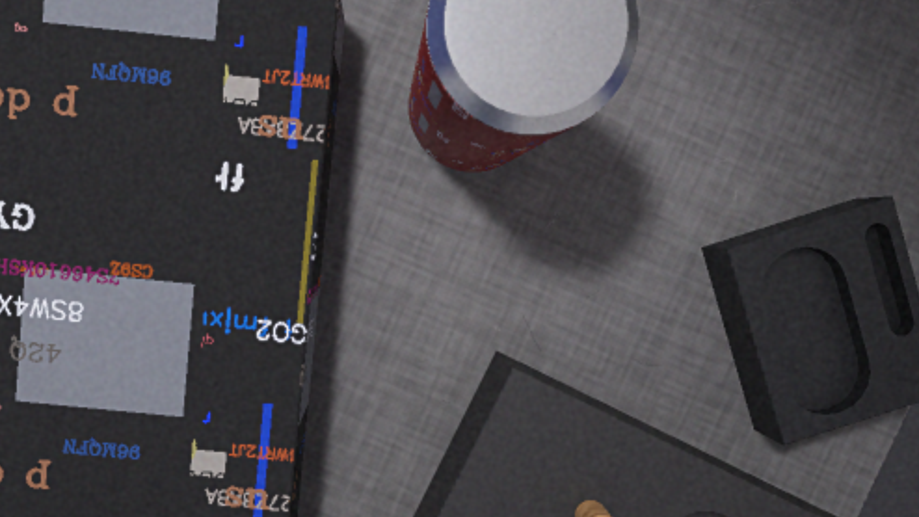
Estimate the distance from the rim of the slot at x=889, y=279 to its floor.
0.8 centimetres

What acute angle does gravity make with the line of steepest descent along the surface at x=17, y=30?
90°

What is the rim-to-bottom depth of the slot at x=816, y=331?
0.8 centimetres

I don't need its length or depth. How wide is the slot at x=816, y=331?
3.4 centimetres

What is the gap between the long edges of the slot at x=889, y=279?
1.0 centimetres

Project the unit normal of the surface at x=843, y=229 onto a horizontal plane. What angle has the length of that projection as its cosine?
90°

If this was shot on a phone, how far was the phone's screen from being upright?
84°

